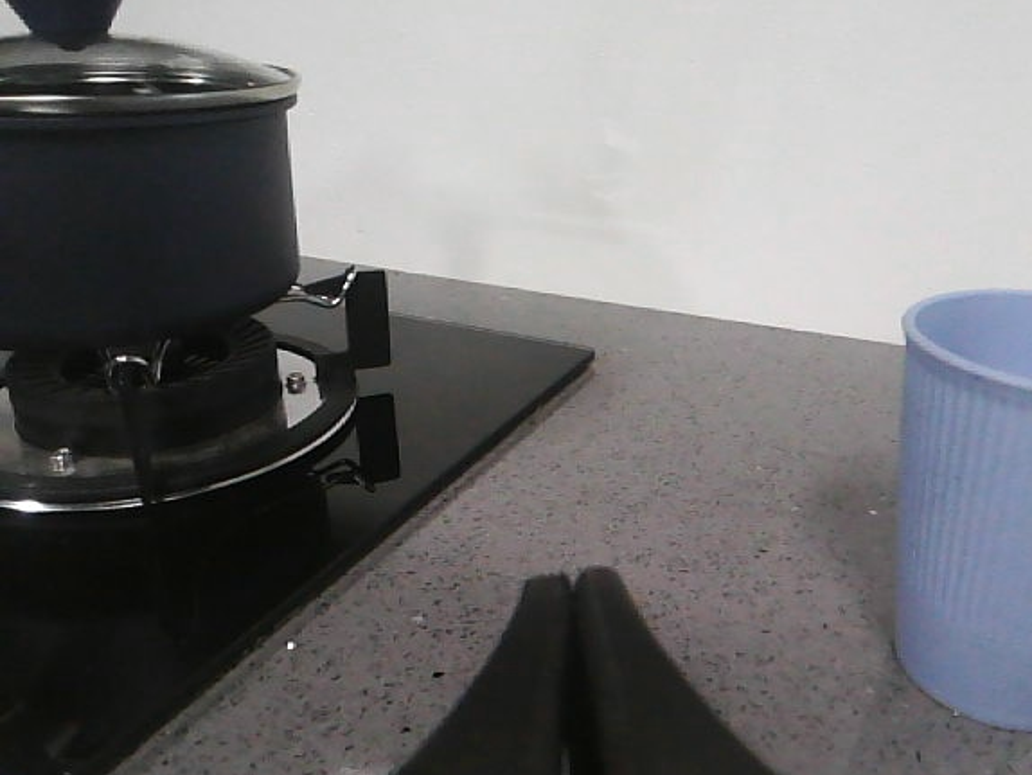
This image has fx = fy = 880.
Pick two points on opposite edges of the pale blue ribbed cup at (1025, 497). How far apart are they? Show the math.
Physical size ≈ 12.4 cm
Edge pixels: (1020, 729), (1030, 292)
Apparent size = √((1030 − 1020)² + (729 − 292)²) = 437 px
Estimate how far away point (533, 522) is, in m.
0.34
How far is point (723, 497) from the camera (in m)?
0.37
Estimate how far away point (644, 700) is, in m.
0.08
